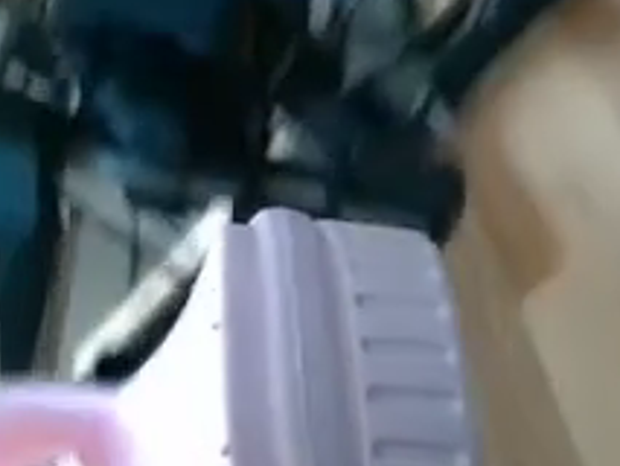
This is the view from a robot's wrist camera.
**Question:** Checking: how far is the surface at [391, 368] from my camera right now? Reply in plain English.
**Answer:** 9.5cm.

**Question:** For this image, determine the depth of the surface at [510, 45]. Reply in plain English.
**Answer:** Looks like 62.7cm.

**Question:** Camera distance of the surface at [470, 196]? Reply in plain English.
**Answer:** Close to 56.7cm.

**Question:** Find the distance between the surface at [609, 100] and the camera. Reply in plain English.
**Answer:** About 51.2cm.

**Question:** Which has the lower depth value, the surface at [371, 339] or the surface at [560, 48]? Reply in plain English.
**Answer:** The surface at [371, 339], by the look of it.

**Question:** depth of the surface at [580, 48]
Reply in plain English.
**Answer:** Roughly 56.2cm.

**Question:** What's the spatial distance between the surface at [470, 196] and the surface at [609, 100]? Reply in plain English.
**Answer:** Just about 9.6cm.

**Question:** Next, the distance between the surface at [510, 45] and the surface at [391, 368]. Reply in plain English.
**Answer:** It's about 56.1cm.

